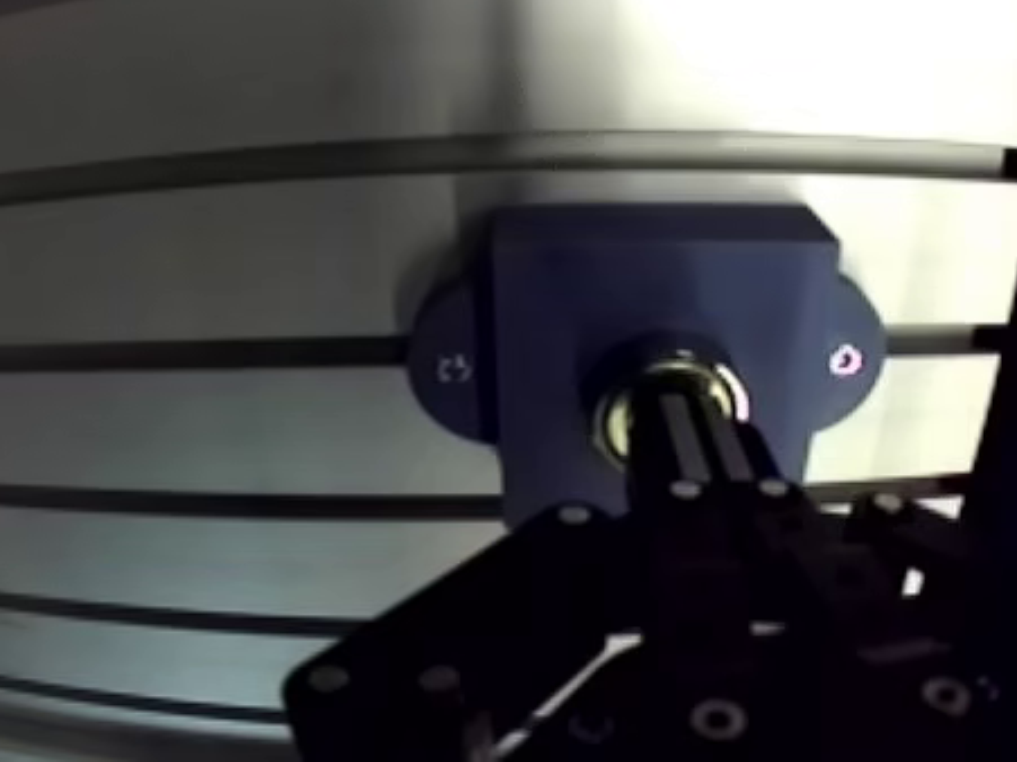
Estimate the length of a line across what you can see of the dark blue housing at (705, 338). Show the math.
Physical span ~ 11.6 cm
Endpoints: (408, 378), (875, 316)
Span in the image = sqrt((875 - 408)**2 + (378 - 316)**2) = 471 px
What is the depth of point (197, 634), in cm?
26.6
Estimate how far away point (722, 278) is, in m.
0.181
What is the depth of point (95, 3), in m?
0.171
